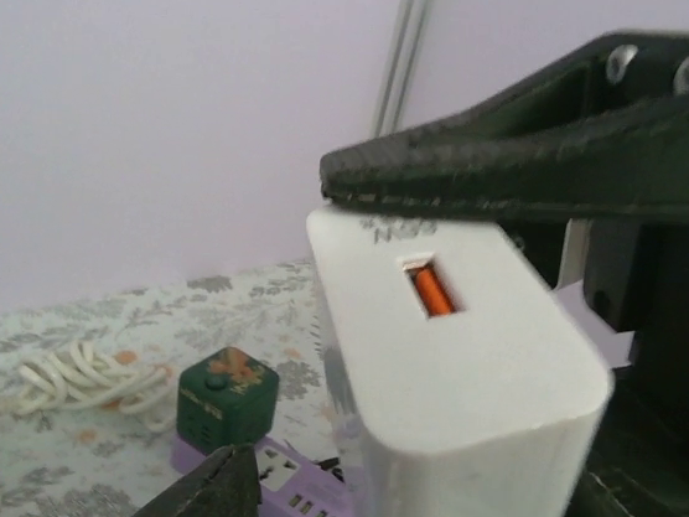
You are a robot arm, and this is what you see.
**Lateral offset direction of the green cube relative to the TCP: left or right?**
left

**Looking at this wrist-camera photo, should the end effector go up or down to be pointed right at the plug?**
up

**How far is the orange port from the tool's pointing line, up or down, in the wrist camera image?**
0.039 metres up

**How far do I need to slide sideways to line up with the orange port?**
0.004 metres right

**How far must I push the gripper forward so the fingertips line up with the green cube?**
0.228 metres

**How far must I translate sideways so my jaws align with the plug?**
0.006 metres right

